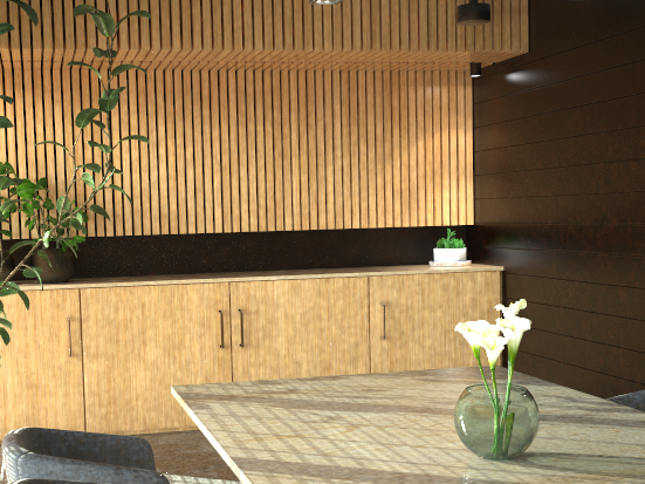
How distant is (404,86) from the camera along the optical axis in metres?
9.66

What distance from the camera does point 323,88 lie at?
9.50m

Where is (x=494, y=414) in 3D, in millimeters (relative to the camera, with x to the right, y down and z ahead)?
(580, 582, 3516)

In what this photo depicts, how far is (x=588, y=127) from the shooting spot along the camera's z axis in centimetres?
787

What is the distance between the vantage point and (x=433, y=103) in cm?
975

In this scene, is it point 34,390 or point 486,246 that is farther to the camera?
point 486,246

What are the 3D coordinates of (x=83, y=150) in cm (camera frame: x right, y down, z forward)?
(-210, -80, 908)

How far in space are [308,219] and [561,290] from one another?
238 centimetres

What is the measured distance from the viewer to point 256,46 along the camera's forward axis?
26.7ft

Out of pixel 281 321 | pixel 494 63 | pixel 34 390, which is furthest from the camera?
pixel 494 63

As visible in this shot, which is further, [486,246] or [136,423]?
[486,246]

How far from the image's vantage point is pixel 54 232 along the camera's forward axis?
28.0ft

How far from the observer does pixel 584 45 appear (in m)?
7.92

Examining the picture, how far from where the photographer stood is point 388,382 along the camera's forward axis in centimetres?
527

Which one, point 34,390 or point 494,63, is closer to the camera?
point 34,390

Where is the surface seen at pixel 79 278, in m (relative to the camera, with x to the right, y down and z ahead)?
(-2.16, 0.32, 9.09)

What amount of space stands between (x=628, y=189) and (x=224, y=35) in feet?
10.5

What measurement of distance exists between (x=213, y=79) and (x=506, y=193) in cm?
276

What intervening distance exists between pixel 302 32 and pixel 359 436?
16.1 feet

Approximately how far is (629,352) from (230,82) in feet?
13.5

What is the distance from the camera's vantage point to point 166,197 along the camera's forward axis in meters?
9.09

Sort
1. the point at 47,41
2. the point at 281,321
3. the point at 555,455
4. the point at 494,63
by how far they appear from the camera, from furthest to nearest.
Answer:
the point at 494,63 → the point at 281,321 → the point at 47,41 → the point at 555,455

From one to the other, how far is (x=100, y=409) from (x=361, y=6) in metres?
3.87
